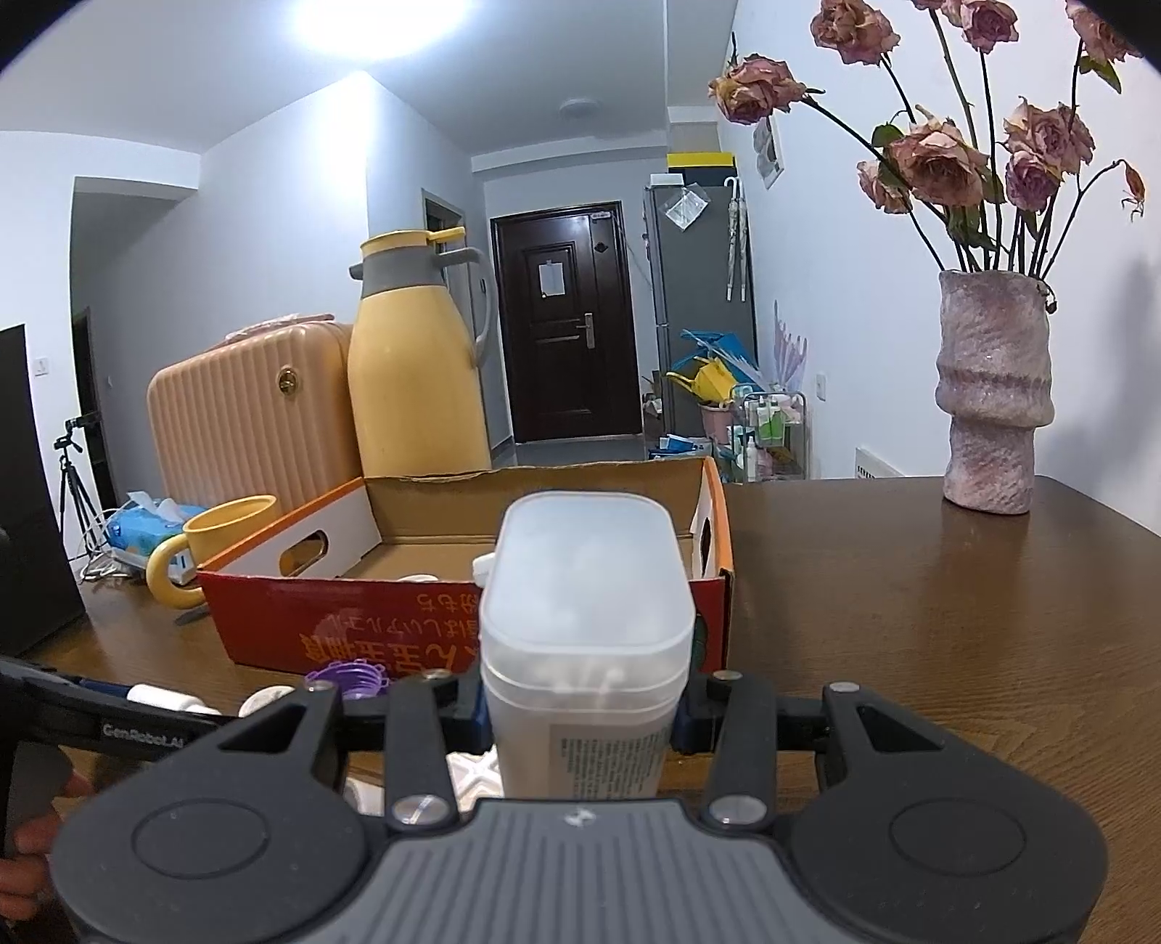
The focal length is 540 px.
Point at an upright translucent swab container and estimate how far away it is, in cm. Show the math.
Position in the image: (588, 582)
Edges: (480, 647), (692, 642)
Size in the image = √((692 - 480)² + (647 - 642)²) = 212 px
True size ≈ 3.7 cm
Distance from the camera = focal length × true size / size in the image = 540 × 3.7 / 212 = 9.4 cm
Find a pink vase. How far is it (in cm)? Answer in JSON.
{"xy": [995, 407], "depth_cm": 38.3}
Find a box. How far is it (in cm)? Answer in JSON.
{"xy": [349, 618], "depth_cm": 26.5}
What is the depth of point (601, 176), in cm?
392.8
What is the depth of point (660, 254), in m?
2.694
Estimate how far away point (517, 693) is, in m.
0.090
